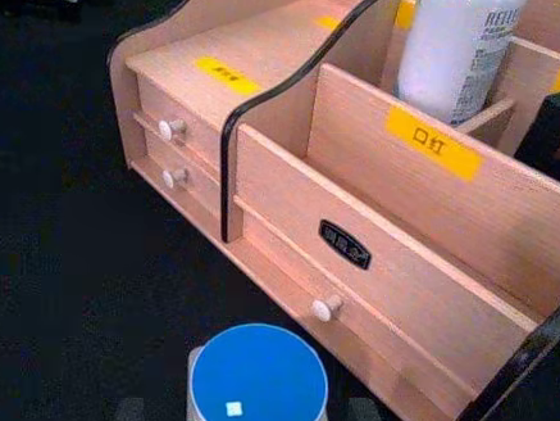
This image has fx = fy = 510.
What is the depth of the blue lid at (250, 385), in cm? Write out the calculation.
Real size ~ 5.3 cm
Endpoints: (191, 385), (327, 385)
Apparent size = 327 - 191 = 136 px
Distance from the camera = focal length * real size / apparent size = 510 * 5.3 / 136 = 19.9 cm
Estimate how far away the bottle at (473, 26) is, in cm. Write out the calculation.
Real size ~ 4.2 cm
Endpoints: (420, 5), (509, 41)
Apparent size = sqrt((509 - 420)**2 + (41 - 5)**2) = 96 px
Distance from the camera = focal length * real size / apparent size = 510 * 4.2 / 96 = 22.3 cm
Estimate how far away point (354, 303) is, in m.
0.251
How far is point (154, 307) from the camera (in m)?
0.290
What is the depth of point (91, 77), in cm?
46.8
